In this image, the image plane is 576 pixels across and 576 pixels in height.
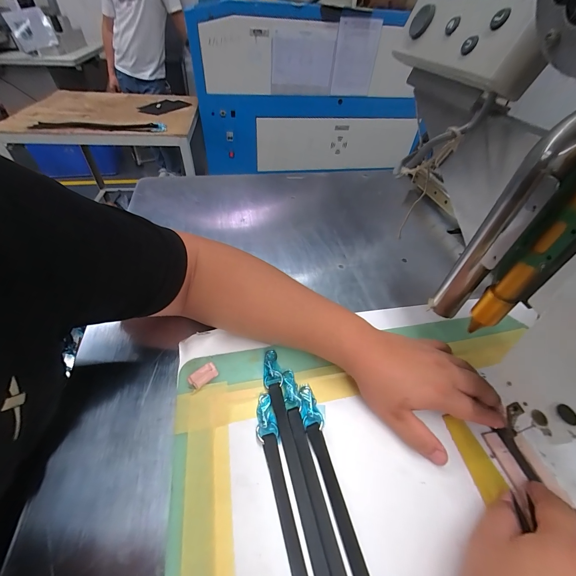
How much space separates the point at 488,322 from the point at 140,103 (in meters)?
1.83

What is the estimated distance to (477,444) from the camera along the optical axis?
0.28 meters

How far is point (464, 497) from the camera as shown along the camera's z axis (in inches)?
9.83

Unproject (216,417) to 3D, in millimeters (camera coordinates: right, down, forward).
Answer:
(-75, 136, 288)

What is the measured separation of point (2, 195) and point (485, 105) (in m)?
0.40

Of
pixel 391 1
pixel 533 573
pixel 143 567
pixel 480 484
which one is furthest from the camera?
pixel 391 1

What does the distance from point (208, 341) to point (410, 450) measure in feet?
0.83

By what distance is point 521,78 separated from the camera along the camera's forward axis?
228 millimetres

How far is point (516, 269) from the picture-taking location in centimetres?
24.3

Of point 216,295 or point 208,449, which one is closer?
point 208,449

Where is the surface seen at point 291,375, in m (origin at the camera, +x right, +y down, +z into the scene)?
(0.004, 0.102, 0.320)

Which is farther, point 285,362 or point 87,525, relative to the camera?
point 285,362

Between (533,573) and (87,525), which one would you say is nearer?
(533,573)

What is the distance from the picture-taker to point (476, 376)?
11.22 inches

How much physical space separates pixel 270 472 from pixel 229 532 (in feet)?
0.17

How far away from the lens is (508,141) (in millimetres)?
278

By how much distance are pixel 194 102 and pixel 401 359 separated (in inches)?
66.83

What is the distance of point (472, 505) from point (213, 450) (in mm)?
243

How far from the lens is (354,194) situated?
0.66 meters

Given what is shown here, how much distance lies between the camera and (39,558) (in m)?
0.21

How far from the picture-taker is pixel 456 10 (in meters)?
0.27

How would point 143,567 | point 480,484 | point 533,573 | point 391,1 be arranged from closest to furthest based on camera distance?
1. point 533,573
2. point 143,567
3. point 480,484
4. point 391,1

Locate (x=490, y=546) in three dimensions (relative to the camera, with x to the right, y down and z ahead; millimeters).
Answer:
(147, 188, 199)
